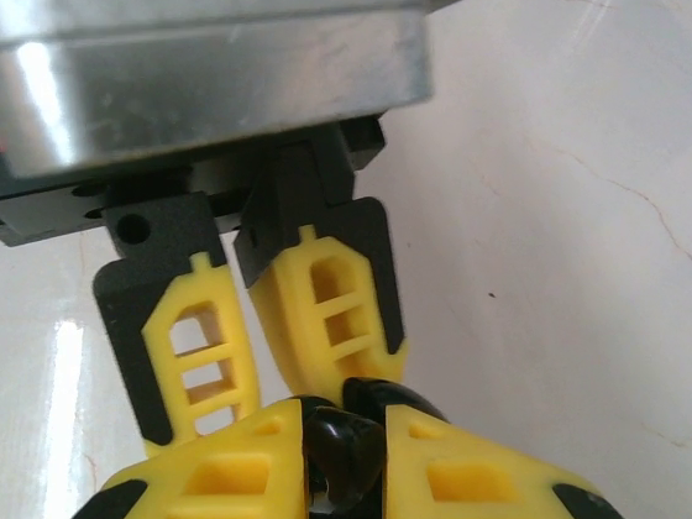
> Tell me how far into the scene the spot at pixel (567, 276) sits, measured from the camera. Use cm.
28.7
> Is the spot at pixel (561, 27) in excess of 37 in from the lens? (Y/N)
N
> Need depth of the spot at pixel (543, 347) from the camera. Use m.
0.264
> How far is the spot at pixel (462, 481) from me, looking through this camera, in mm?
71
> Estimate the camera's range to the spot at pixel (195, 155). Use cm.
9.4
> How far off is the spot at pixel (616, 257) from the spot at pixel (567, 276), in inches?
1.5
